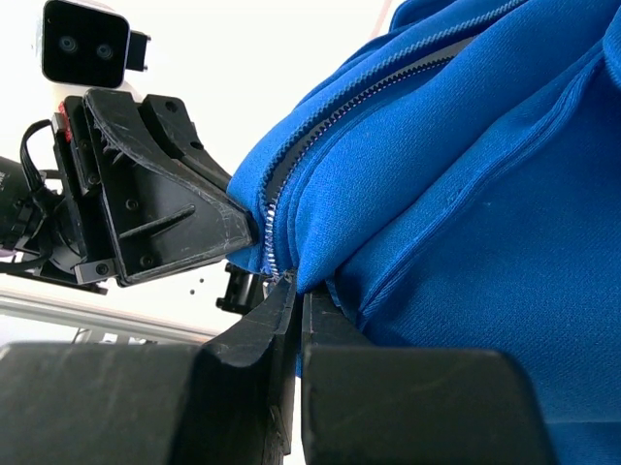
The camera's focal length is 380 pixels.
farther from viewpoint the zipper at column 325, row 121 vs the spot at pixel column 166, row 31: the spot at pixel column 166, row 31
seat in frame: false
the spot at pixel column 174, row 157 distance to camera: 0.20 m
